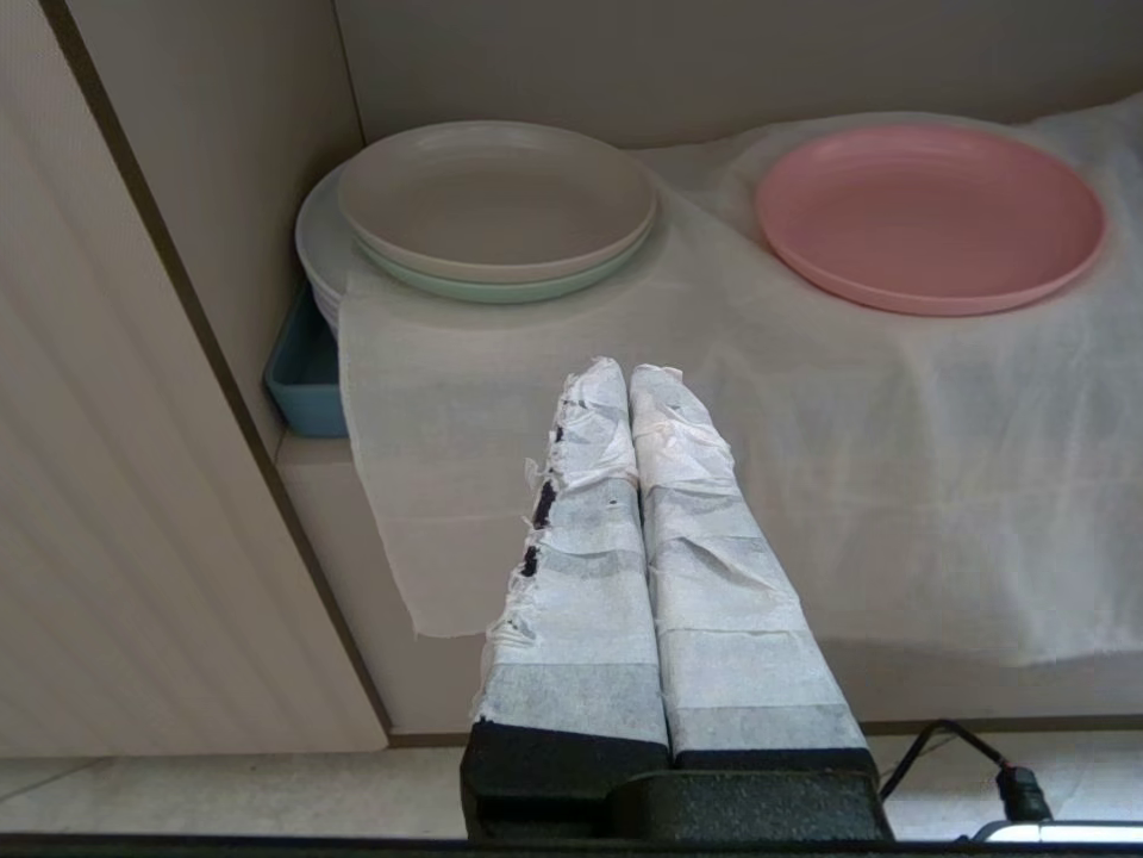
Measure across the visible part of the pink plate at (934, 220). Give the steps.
Actual size ~ 20.0 cm
Endpoints: (760, 220), (1104, 220)
Size in pixels = 1104 - 760 = 344 px
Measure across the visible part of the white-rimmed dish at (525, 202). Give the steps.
Actual size ~ 19.8 cm
Endpoints: (339, 202), (655, 202)
Size in pixels = 655 - 339 = 316 px
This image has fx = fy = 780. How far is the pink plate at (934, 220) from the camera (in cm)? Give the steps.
Depth = focal length * actual size / size in pixels = 780 * 20.0 / 344 = 45.3 cm
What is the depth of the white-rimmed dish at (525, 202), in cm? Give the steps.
Depth = focal length * actual size / size in pixels = 780 * 19.8 / 316 = 48.9 cm
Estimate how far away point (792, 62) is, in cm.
61.6
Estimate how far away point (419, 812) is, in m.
0.717
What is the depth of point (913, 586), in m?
0.490
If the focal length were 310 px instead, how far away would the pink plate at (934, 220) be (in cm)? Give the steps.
Depth = focal length * actual size / size in pixels = 310 * 20.0 / 344 = 18.0 cm
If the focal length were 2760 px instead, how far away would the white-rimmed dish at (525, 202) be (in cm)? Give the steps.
Depth = focal length * actual size / size in pixels = 2760 * 19.8 / 316 = 172.9 cm
